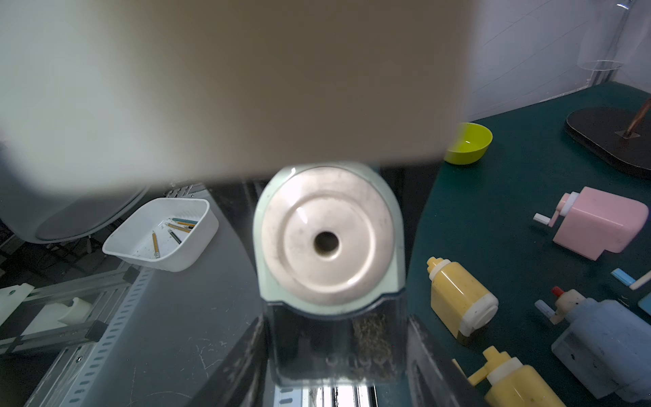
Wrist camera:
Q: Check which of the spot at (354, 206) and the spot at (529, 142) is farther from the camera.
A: The spot at (529, 142) is more distant.
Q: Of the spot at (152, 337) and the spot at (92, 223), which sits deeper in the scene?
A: That's the spot at (92, 223).
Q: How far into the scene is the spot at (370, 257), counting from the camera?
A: It's about 7.6 cm away.
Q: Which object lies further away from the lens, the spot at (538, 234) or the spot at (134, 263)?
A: That would be the spot at (134, 263).
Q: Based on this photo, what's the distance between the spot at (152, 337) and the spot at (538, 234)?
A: Best guess: 68.9 cm.
